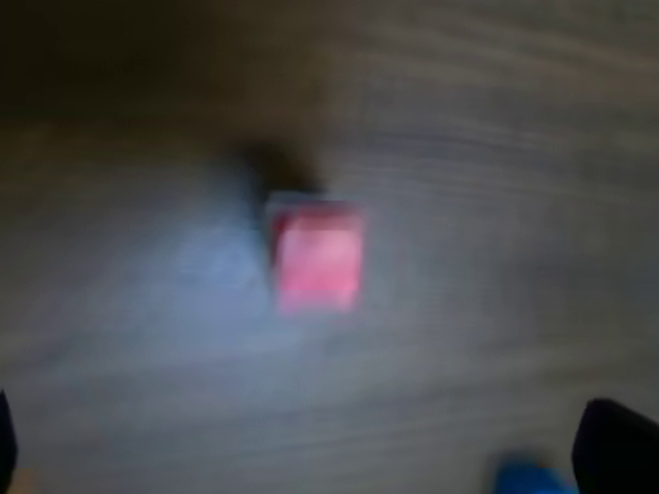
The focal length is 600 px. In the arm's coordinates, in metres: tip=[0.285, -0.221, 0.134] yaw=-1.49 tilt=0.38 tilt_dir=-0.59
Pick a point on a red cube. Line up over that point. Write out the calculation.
Red cube: pixel (314, 253)
Going straight down, the gripper lands at: (223, 239)
Gap right in the image ≈ 0.026 m
Gap up in the image ≈ 0.004 m
Image right, in the arm's axes = (cos(yaw), sin(yaw)) = (cos(-1.49), sin(-1.49)) = (0.081, -0.997)
Image up, in the arm's axes = (-sin(yaw), cos(yaw)) = (0.997, 0.081)
Move = gap right × image right + gap up × image up = 0.026 × (0.081, -0.997) + 0.004 × (0.997, 0.081) = (0.006, -0.026) m
Goal = tip + move = (0.285, -0.221) + (0.006, -0.026) = (0.291, -0.247) m
Length of the move = √(0.006² + (-0.026)²) = 0.027 m
Lined up already (within 0.02 m)? 0.027 ≥ 0.02, so no
